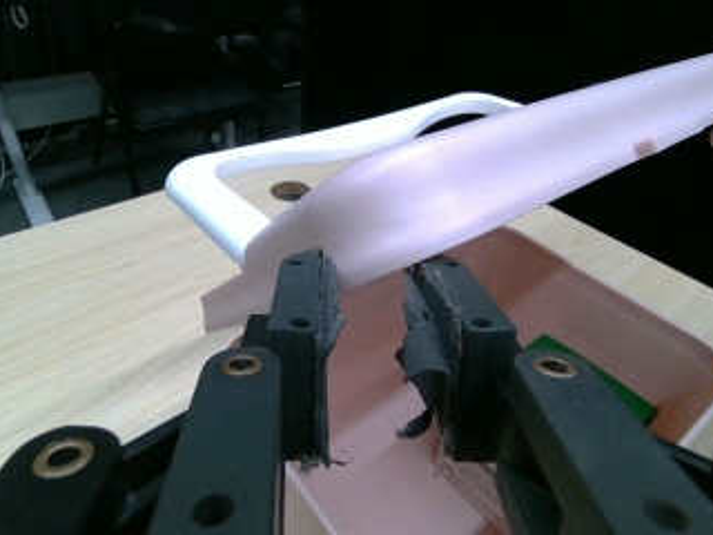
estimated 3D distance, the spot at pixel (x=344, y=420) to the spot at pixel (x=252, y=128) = 1.935 metres.
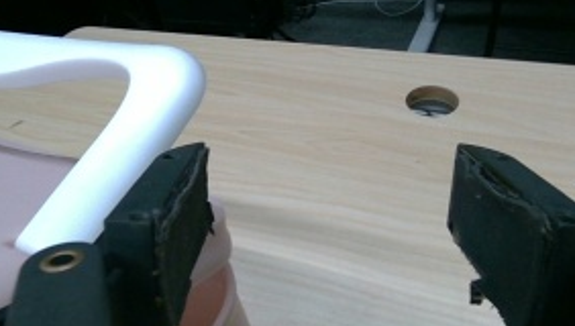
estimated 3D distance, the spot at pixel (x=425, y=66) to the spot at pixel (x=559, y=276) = 0.432 metres.
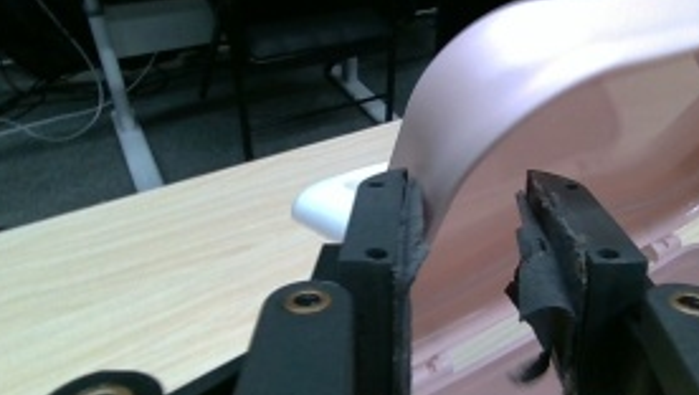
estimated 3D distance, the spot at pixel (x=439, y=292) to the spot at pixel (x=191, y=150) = 1.579 metres.
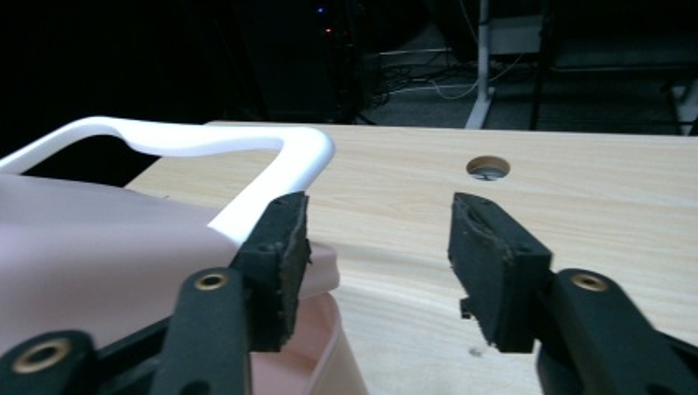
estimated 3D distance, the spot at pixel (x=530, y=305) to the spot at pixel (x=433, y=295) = 0.258 metres.
